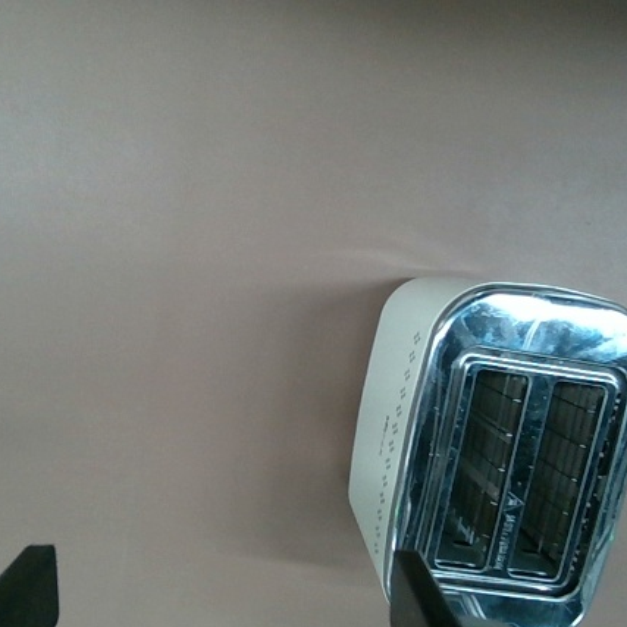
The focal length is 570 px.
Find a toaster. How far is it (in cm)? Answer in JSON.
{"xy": [505, 389], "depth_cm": 37.9}
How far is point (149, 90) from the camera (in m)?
0.502
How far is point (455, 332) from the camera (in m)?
0.361
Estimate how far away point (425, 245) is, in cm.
53.1
